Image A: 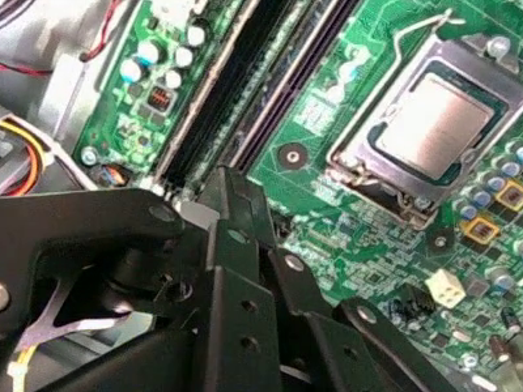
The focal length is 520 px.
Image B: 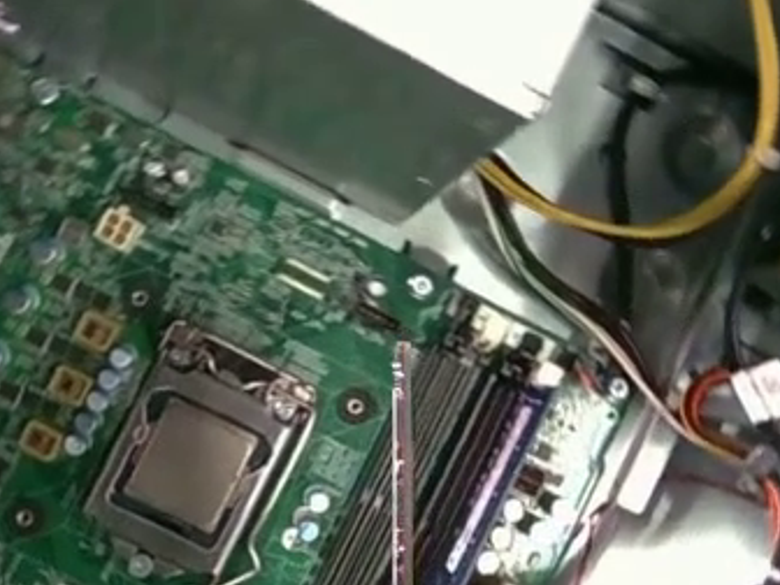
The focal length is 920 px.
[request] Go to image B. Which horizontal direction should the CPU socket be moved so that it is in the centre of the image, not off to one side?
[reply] right
